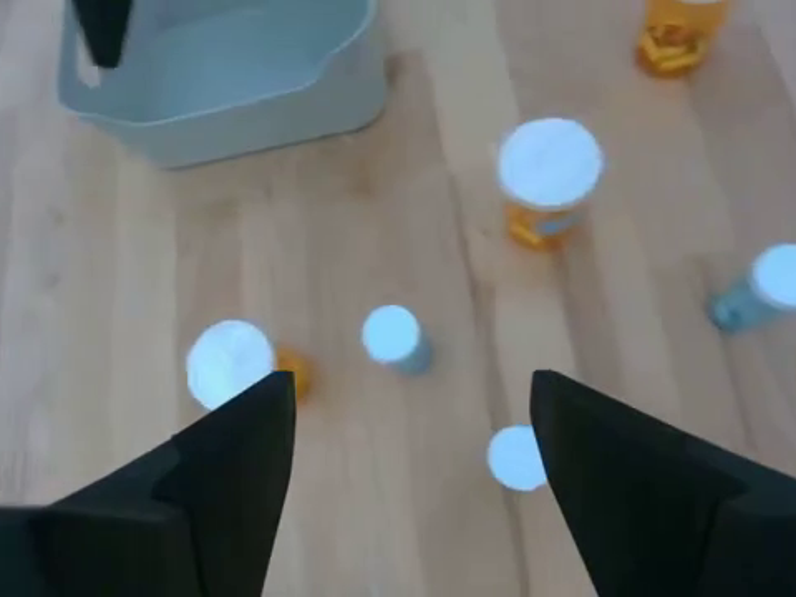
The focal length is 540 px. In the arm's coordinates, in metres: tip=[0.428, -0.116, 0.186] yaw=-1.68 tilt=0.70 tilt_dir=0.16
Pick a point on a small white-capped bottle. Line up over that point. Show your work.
Small white-capped bottle: at (516, 460)
Where the gripper would land: (465, 448)
Error right in the picture ≈ 0.024 m
Error up in the picture ≈ -0.008 m
Picture right, in the arm's axes = (cos(yaw), sin(yaw)) = (cos(-1.68), sin(-1.68)) = (-0.109, -0.994)
Picture up, in the arm's axes = (-sin(yaw), cos(yaw)) = (0.994, -0.109)
Move = error right · picture right + error up · picture up = 0.024 · (-0.109, -0.994) + (-0.008) · (0.994, -0.109) = (-0.011, -0.023) m
Goal = tip + move = (0.428, -0.116) + (-0.011, -0.023) = (0.417, -0.139) m
Length of the move = √((-0.011)² + (-0.023)²) = 0.025 m
Already lined up (within 0.02 m)? 0.025 ≥ 0.02, so no
